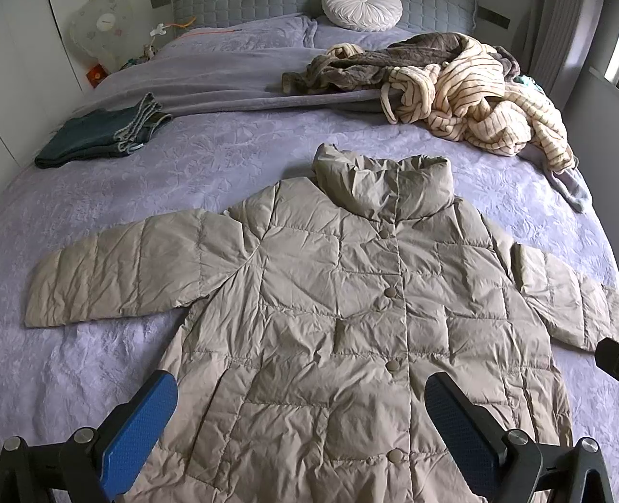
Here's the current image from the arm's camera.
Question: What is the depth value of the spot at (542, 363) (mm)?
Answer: 263 millimeters.

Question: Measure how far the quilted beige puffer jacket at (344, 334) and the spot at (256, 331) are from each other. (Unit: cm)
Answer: 9.1 centimeters.

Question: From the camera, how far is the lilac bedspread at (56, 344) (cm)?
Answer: 29.2 centimeters.

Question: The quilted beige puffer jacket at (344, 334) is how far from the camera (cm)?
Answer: 28.9 centimeters.

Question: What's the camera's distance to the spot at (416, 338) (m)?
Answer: 0.282 meters.

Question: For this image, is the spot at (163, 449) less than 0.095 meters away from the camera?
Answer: No.

